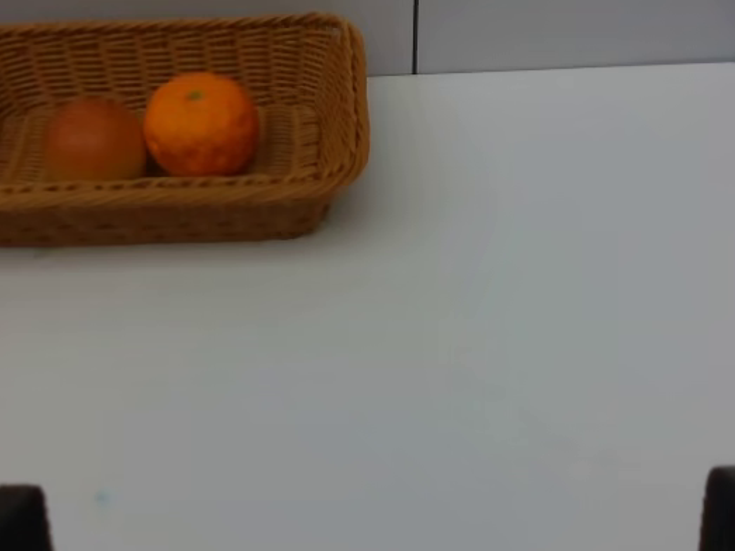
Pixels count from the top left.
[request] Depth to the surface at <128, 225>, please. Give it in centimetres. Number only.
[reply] 52.4
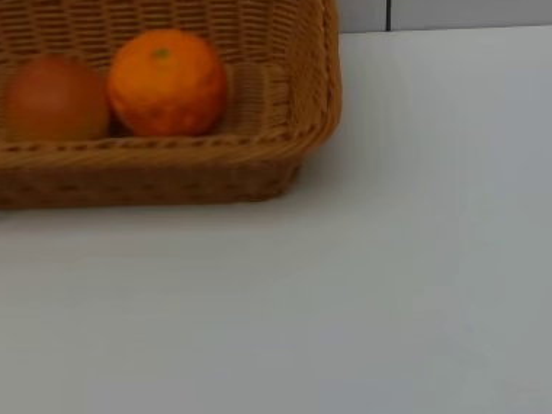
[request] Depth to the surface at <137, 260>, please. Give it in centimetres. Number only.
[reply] 52.5
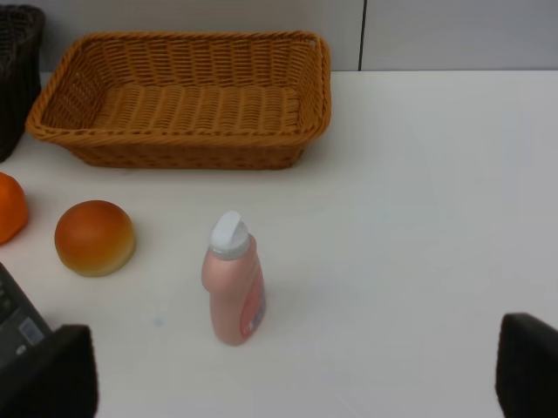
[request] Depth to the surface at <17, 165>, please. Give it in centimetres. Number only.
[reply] 57.5
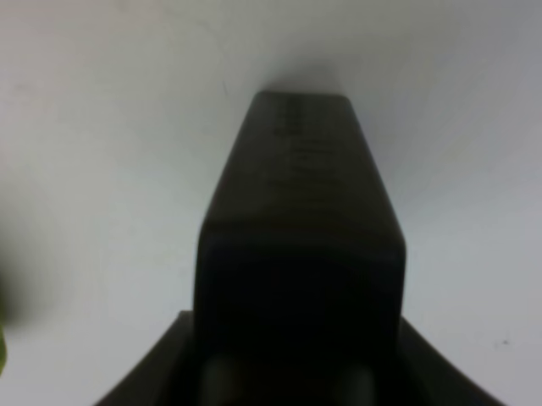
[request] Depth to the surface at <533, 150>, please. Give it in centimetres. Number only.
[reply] 18.5
